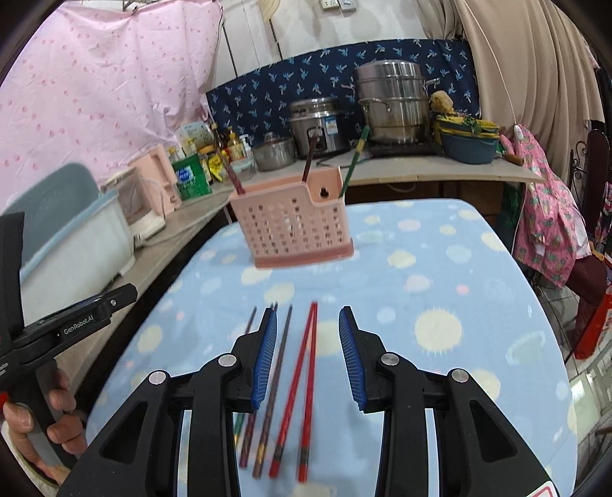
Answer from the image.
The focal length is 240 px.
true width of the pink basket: 0.18 m
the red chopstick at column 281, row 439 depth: 0.18 m
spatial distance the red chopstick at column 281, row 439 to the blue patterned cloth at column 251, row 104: 1.37 m
